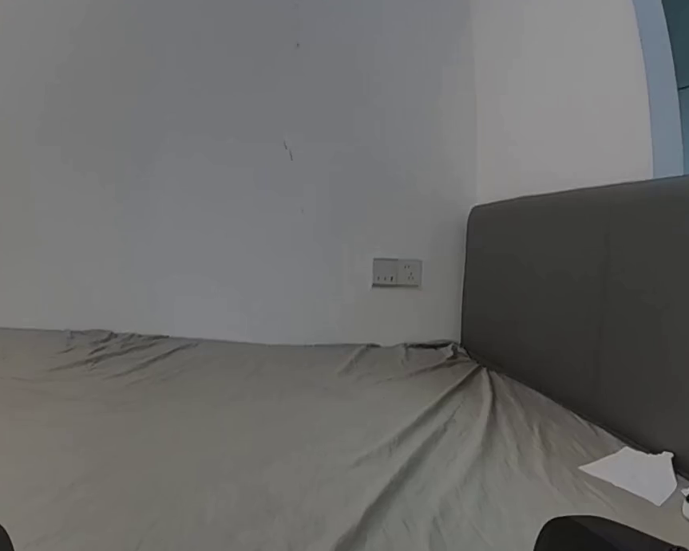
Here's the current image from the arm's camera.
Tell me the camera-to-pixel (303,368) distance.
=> Around 1.21 meters.
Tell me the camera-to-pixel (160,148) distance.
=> Around 1.39 meters.
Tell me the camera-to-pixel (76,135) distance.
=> Around 1.33 meters.
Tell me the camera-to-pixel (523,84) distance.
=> Around 1.27 meters.
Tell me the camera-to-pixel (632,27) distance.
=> Around 0.79 meters.
